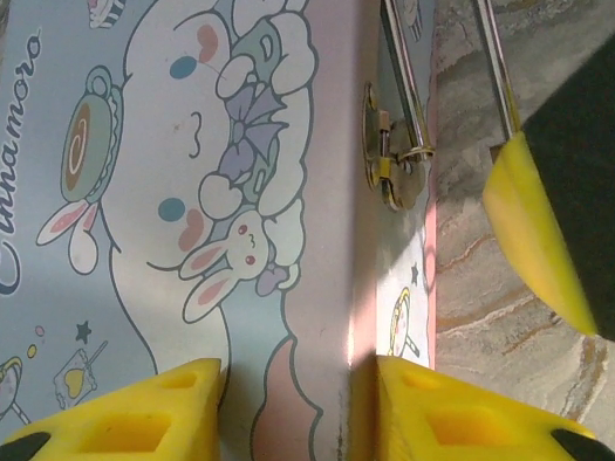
The distance from the camera to the pastel cartoon tin at (180, 167) is 10.6cm.
Measured in 3D, the distance from point (43, 80) to the pastel cartoon tin at (180, 167) is 6.6cm.
Between point (390, 158) and point (1, 411), the one that comes first in depth is point (390, 158).
The photo places point (55, 105) at a depth of 13.0cm.
For point (279, 360) versus point (43, 80), closer to the camera is point (279, 360).
Point (523, 108) is at a depth of 14.0cm.
From the viewpoint of this photo, point (59, 273) is 12.3cm away.
